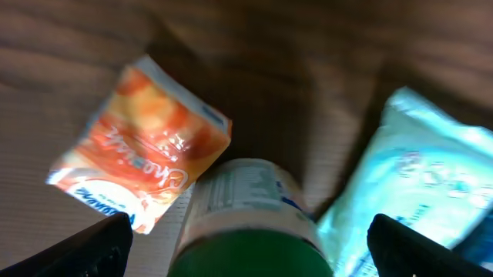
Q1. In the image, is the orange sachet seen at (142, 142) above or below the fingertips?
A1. above

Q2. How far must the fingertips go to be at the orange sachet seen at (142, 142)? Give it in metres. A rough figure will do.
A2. 0.06 meters

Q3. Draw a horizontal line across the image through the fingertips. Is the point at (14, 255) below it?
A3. yes

